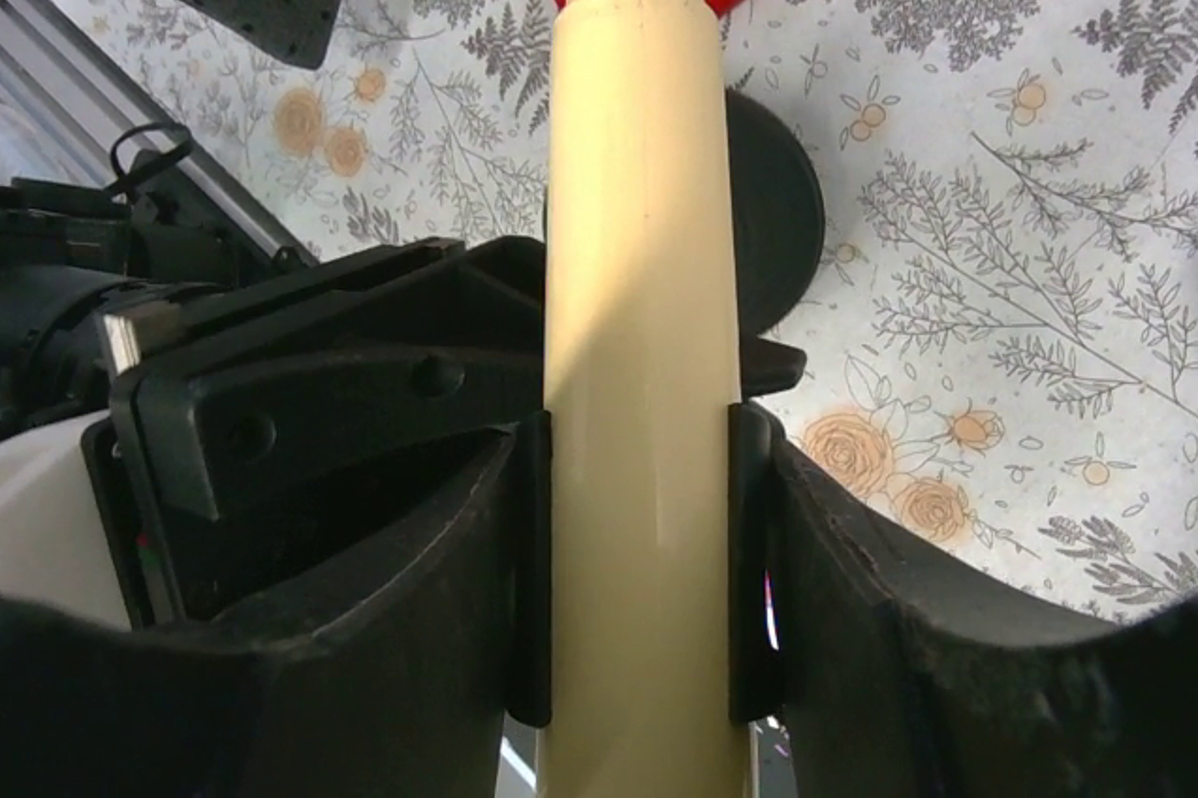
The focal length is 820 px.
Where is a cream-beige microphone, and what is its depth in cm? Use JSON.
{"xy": [640, 740], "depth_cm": 10.9}
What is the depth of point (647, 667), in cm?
11.1
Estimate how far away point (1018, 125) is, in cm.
31.9
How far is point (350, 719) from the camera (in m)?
0.06
